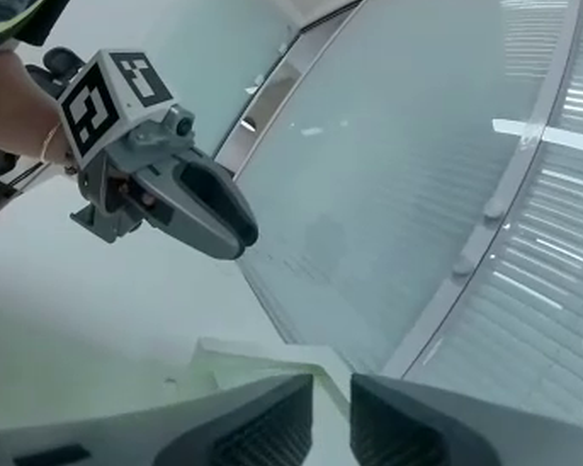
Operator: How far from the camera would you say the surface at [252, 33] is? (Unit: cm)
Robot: 146.7
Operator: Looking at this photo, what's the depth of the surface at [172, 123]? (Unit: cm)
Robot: 21.3
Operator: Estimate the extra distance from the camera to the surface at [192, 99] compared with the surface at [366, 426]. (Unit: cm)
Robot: 146.7
